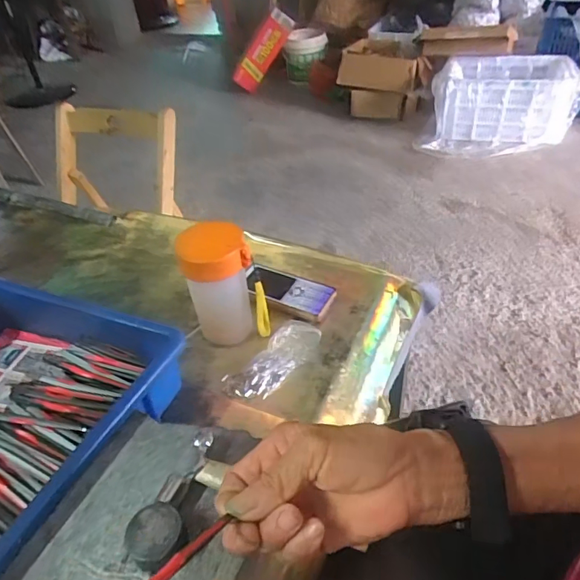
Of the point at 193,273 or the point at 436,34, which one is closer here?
the point at 193,273

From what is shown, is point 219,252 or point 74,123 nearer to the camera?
point 219,252

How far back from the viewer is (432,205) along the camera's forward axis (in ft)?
5.682

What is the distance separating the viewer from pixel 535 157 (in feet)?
6.216

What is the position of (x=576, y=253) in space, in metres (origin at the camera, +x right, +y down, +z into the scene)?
(0.878, -0.112, 1.451)

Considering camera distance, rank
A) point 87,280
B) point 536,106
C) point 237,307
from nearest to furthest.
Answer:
1. point 237,307
2. point 87,280
3. point 536,106

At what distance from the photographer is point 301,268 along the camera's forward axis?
641 millimetres

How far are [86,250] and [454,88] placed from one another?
1.719 metres

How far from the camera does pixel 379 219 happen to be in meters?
1.658

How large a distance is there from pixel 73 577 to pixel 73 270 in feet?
1.481

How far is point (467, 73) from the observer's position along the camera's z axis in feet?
6.865

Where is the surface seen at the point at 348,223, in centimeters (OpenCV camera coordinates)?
(20.9, -23.7, 167.9)

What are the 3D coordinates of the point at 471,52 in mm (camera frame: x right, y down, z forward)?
(798, -1042, 2077)

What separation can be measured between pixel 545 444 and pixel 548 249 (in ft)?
4.587

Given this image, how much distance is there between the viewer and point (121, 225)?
2.423 feet

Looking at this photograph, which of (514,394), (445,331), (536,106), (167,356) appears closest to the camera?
(167,356)

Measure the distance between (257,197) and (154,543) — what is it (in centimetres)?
157.1

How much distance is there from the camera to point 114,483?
1.196ft

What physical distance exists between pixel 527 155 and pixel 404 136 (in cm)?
55.8

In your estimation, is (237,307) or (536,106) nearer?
(237,307)

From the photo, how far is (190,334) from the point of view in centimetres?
55.7

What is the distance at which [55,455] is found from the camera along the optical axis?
0.403m

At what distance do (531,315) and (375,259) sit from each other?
48.4 centimetres
